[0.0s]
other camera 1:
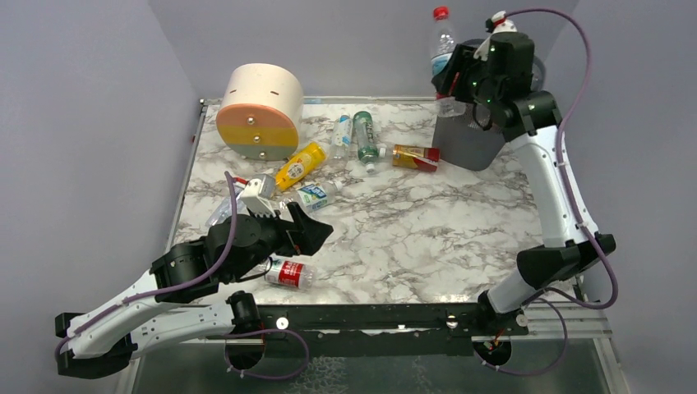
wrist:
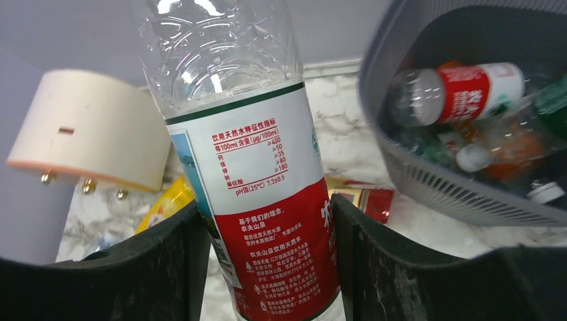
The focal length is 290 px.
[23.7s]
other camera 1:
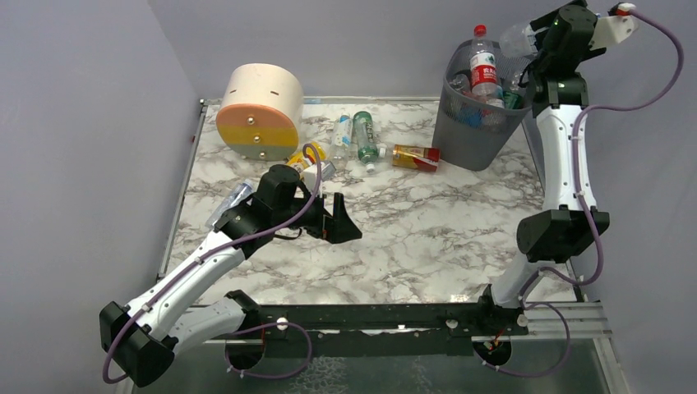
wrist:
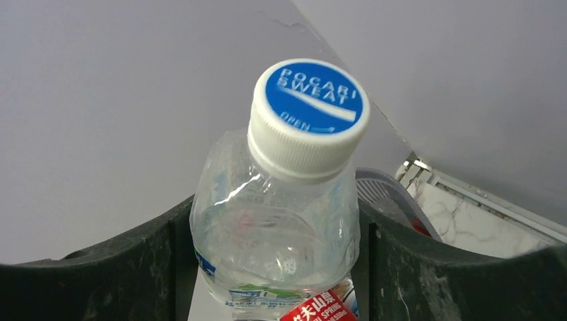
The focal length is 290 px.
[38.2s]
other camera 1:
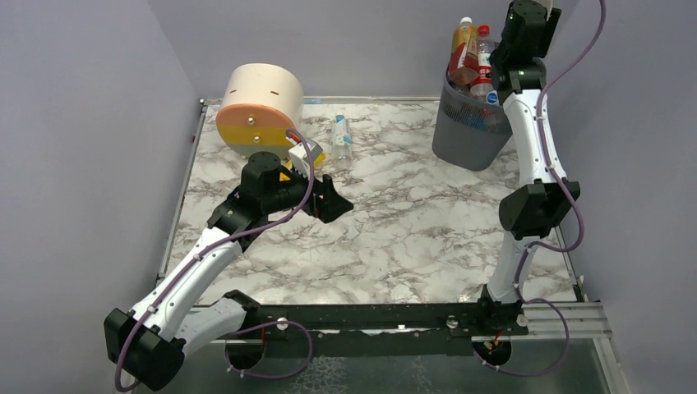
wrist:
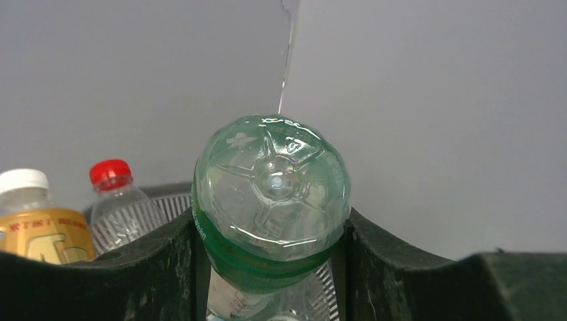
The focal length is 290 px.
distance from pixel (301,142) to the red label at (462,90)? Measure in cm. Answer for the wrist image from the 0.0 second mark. 27.2 cm
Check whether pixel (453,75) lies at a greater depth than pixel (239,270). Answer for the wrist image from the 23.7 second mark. yes
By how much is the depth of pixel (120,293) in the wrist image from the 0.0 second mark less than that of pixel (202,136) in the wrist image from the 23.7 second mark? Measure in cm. 33.6 cm
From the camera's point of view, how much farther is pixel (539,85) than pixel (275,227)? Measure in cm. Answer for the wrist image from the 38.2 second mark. 12.0 cm
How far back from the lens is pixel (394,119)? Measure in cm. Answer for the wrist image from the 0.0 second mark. 33.7 cm
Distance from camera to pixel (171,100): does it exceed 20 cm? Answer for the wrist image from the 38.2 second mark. yes
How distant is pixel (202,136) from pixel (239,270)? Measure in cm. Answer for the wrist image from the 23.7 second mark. 32.2 cm
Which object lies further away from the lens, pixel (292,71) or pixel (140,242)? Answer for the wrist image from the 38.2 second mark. pixel (292,71)
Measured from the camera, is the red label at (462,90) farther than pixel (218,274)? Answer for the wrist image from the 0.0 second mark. no
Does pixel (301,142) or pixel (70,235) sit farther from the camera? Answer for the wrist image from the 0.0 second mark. pixel (70,235)
